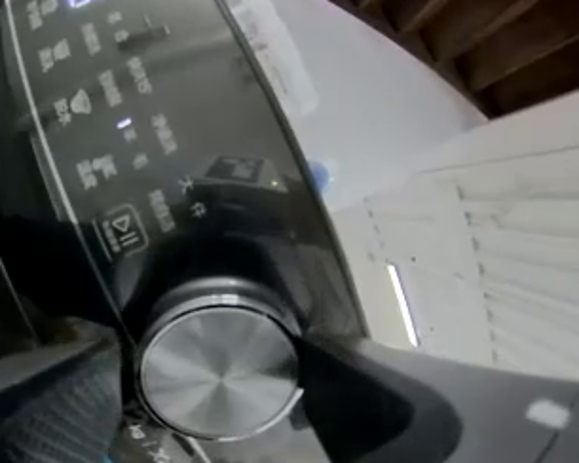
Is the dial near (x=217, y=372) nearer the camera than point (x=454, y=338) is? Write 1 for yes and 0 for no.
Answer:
1
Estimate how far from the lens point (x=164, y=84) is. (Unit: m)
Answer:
about 0.094 meters
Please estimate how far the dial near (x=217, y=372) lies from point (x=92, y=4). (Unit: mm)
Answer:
about 159 millimeters
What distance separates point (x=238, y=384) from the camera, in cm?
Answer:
about 9.5 centimeters
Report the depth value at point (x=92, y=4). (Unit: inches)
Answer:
about 3.2 inches
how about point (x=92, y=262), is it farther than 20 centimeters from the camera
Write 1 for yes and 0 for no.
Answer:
0
